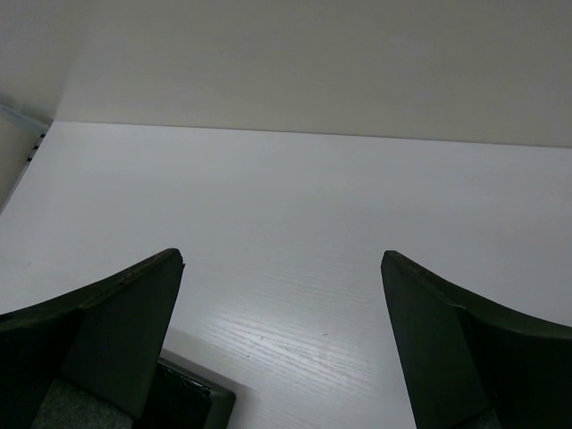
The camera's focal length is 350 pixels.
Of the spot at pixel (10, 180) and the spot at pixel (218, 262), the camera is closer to the spot at pixel (218, 262).
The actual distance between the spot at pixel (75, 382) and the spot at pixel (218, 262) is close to 37.2 cm.
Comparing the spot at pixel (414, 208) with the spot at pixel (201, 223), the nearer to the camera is the spot at pixel (414, 208).
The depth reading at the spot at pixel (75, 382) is 7.9 cm.
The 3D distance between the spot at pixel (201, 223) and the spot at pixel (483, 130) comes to 35.8 cm.
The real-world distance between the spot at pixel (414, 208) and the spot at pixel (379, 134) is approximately 10.2 cm.
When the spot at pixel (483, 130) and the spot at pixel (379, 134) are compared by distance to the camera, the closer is the spot at pixel (483, 130).
